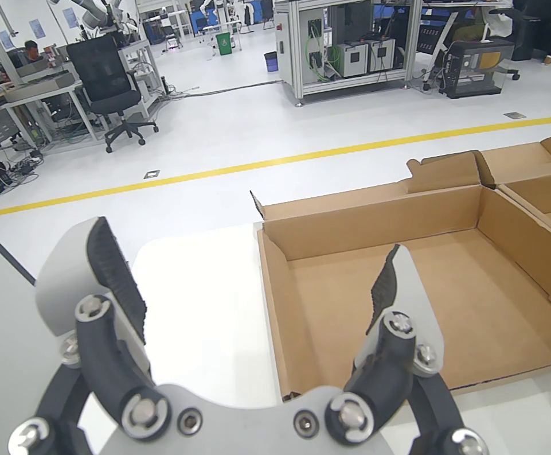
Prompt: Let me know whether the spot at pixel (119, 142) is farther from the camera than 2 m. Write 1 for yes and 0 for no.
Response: 1

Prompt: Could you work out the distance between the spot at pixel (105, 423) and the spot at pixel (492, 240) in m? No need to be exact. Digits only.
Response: 0.5

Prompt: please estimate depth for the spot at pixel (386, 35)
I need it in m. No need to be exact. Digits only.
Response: 3.1

